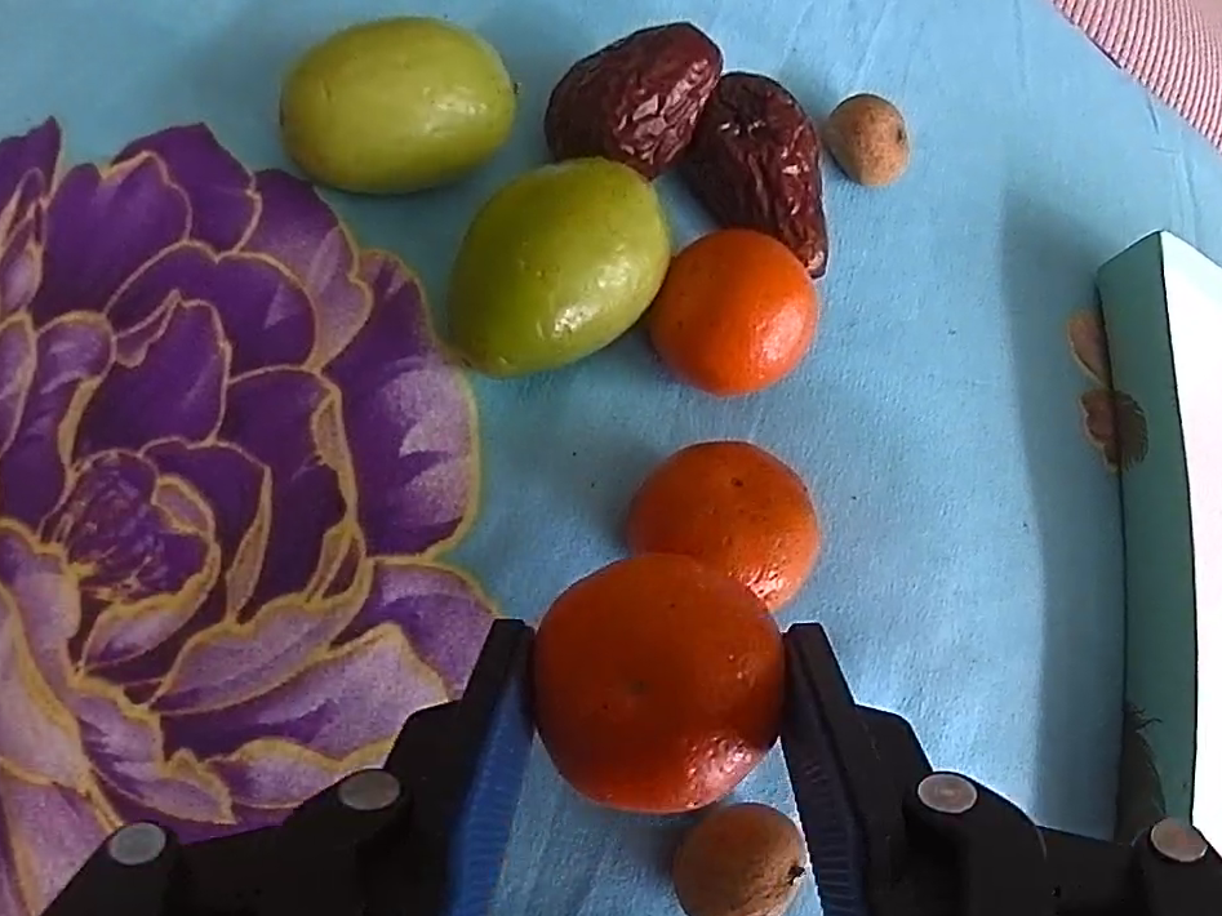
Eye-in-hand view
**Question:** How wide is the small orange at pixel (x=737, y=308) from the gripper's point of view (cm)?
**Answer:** 3.2 centimetres

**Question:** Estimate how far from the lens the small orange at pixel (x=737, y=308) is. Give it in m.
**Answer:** 0.154 metres

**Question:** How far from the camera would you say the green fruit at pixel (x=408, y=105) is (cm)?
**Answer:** 14.0 centimetres

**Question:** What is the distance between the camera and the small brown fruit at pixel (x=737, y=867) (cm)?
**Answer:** 12.8 centimetres

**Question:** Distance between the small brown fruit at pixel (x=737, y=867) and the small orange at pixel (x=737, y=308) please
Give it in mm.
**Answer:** 106 millimetres

